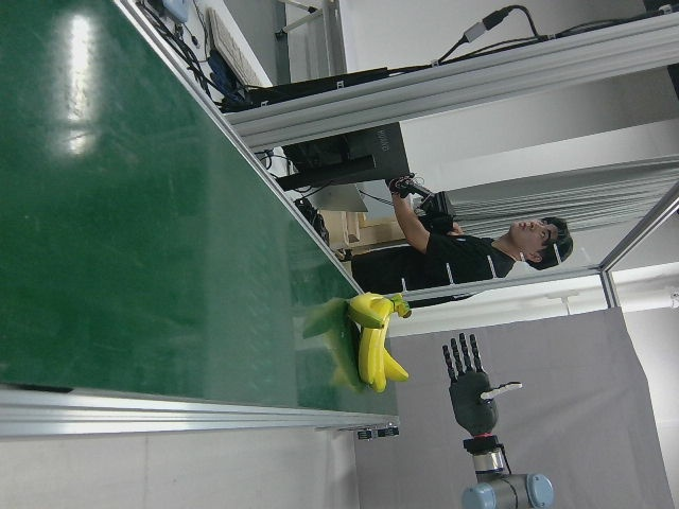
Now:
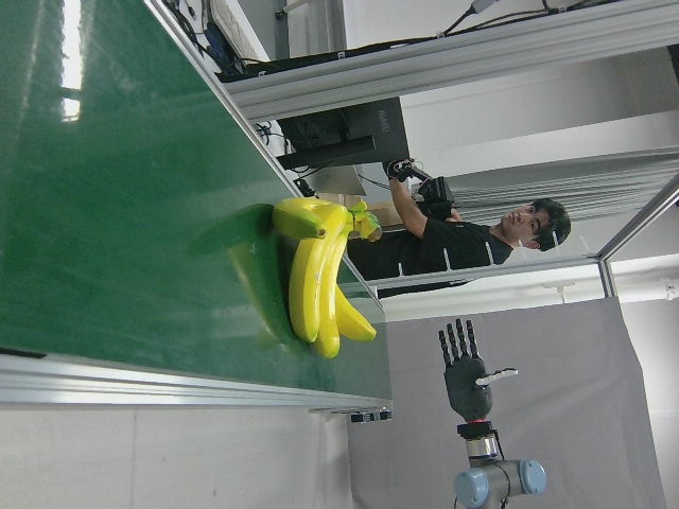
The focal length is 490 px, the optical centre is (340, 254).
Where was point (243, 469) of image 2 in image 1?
[251, 488]
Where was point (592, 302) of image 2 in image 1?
[595, 313]
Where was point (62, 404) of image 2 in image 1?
[83, 434]
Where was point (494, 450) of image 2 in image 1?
[501, 464]
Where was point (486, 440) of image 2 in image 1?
[492, 455]
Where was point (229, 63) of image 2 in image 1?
[232, 89]
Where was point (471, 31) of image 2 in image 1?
[465, 59]
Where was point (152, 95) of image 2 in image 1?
[162, 136]
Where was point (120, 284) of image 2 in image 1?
[136, 317]
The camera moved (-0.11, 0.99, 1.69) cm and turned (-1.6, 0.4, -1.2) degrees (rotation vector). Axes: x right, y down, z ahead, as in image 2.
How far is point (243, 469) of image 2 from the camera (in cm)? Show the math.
Same point in image 1: (251, 488)
Lens distortion: small
Corrected for the turn = (251, 488) rotated by (1.6, -0.4, 1.2) degrees = (244, 470)
Parallax in x = 244 - 243 = 1 px, too small to triangulate
Estimated depth ≈ 86.3 cm
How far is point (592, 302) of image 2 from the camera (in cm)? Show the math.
Same point in image 1: (595, 313)
Lens distortion: small
Corrected for the turn = (595, 313) rotated by (1.6, -0.4, 1.2) degrees = (589, 304)
Parallax in x = 589 - 592 = -3 px, too small to triangulate
Estimated depth ≈ 158.1 cm
